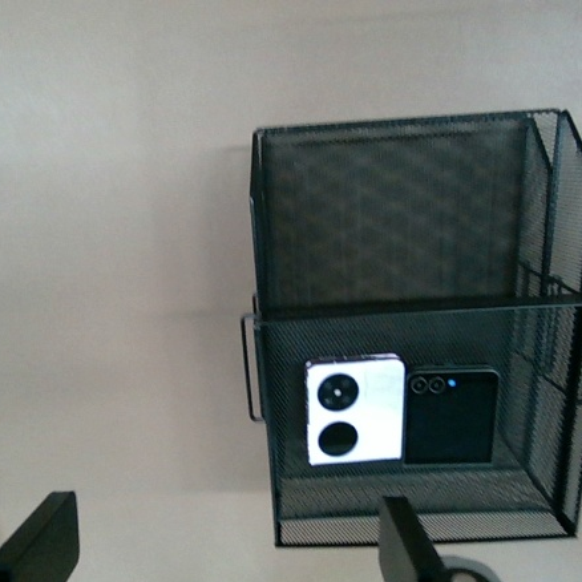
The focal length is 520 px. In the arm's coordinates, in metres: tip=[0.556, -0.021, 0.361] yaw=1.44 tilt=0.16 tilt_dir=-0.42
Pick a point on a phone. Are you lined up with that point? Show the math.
Phone: at (354, 392)
Spot straight below the gripper: (263, 320)
Error right in the image ≈ 0.068 m
Error up in the image ≈ -0.057 m
Image right, in the arm's axes = (cos(yaw), sin(yaw)) = (cos(1.44), sin(1.44)) = (0.130, 0.991)
Image up, in the arm's axes = (-sin(yaw), cos(yaw)) = (-0.991, 0.130)
Move = error right × image right + error up × image up = 0.068 × (0.130, 0.991) + (-0.057) × (-0.991, 0.130) = (0.065, 0.060) m
Target = tip + move = (0.556, -0.021) + (0.065, 0.060) = (0.621, 0.039) m
Distance to move = √(0.065² + 0.060²) = 0.088 m
Lined up (within 0.02 m)? 0.088 ≥ 0.02, so no
